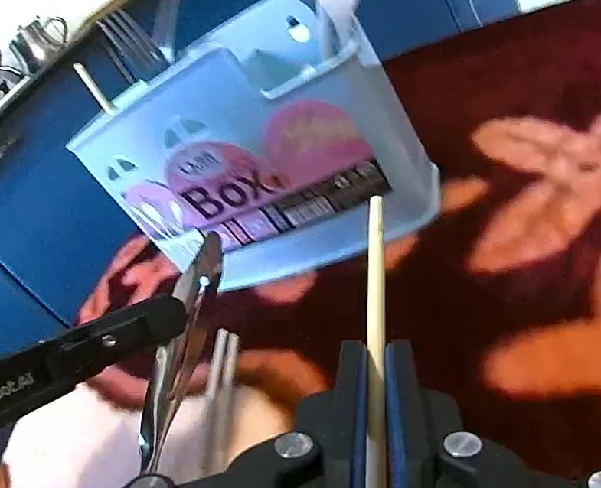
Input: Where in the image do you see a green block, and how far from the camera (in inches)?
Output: I'd need a view that shows the green block, and this one doesn't.
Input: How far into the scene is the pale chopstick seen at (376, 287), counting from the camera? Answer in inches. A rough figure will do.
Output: The pale chopstick seen at (376, 287) sits about 5 inches away.
